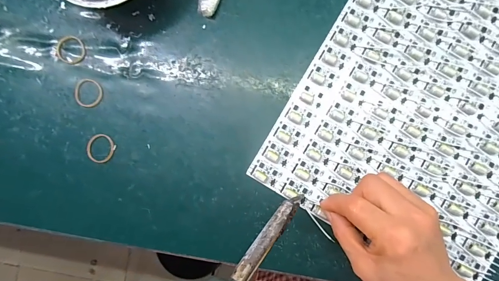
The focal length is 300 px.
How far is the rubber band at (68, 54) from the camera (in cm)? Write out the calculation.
Opposite edges: (55, 50), (86, 50)
Actual span ≈ 3.4 cm
Apparent span = 86 - 55 = 31 px
Depth = focal length · actual span / apparent span = 300 · 3.4 / 31 = 32.9 cm
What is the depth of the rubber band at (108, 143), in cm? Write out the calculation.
Opposite edges: (85, 148), (116, 148)
Actual span ≈ 3.2 cm
Apparent span = 116 - 85 = 31 px
Depth = focal length · actual span / apparent span = 300 · 3.2 / 31 = 31.0 cm
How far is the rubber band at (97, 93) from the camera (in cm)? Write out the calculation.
Opposite edges: (88, 78), (88, 108)
Actual span ≈ 3.2 cm
Apparent span = 108 - 78 = 30 px
Depth = focal length · actual span / apparent span = 300 · 3.2 / 30 = 32.0 cm
